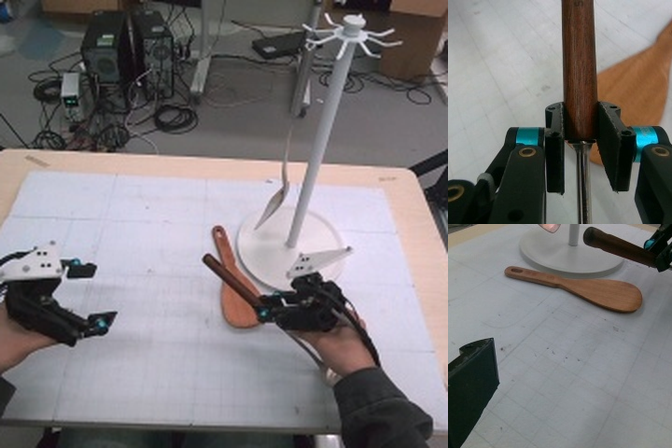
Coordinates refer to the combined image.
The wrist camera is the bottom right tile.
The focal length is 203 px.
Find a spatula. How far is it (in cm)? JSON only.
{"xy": [594, 291], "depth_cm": 30.9}
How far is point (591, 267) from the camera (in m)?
0.348
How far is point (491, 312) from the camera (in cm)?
27.1
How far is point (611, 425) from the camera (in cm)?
18.5
